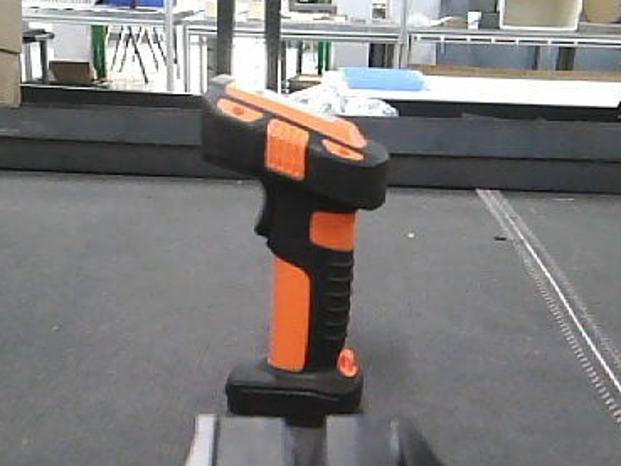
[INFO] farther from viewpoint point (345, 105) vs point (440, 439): point (345, 105)
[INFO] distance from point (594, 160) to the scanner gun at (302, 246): 66.8 centimetres
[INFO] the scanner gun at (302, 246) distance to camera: 44.8 centimetres
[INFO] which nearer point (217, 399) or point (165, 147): point (217, 399)
